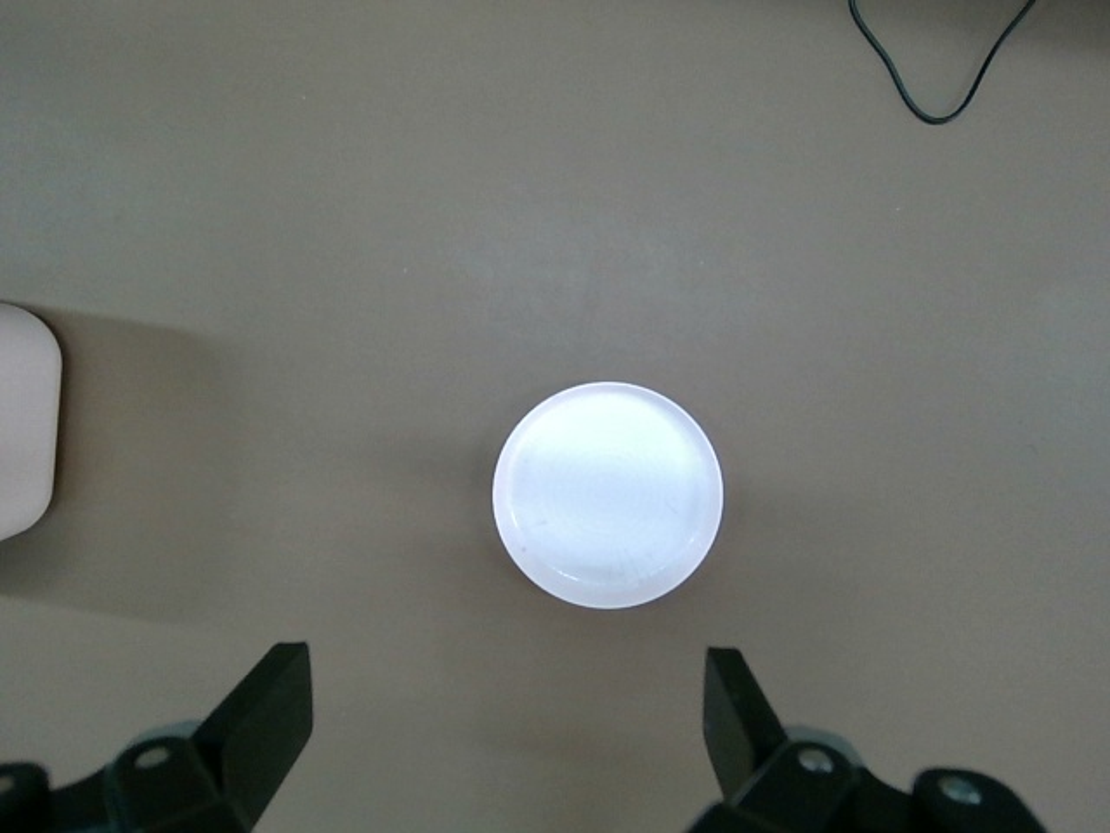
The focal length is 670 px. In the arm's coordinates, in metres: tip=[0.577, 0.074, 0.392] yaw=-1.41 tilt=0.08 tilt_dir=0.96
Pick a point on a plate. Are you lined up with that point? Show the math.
Plate: pixel (607, 478)
Going straight down, the gripper lands at: (569, 463)
Error right in the image ~ 0.030 m
Error up in the image ~ -0.013 m
Image right, in the arm's axes = (cos(yaw), sin(yaw)) = (cos(-1.41), sin(-1.41)) = (0.160, -0.987)
Image up, in the arm's axes = (-sin(yaw), cos(yaw)) = (0.987, 0.160)
Move = error right * image right + error up * image up = 0.030 * (0.160, -0.987) + (-0.013) * (0.987, 0.160) = (-0.008, -0.032) m
New position = tip + move = (0.577, 0.074) + (-0.008, -0.032) = (0.569, 0.042) m
Length of the move = sqrt((-0.008)**2 + (-0.032)**2) = 0.033 m
Lined up (within 0.02 m)? 0.033 >= 0.02, so no
